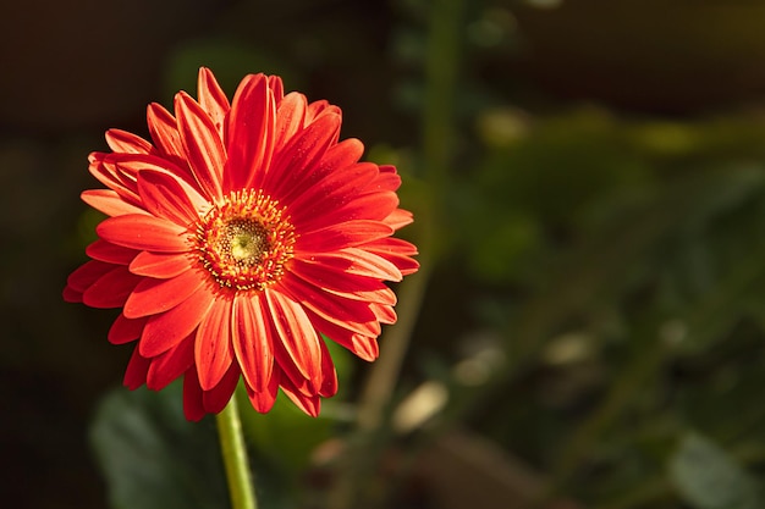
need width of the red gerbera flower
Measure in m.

about 0.089 m

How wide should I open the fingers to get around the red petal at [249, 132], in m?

about 0.011 m

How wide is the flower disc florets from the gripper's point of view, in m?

about 0.027 m

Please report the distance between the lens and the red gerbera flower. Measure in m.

about 0.375 m

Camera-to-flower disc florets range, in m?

about 0.380 m

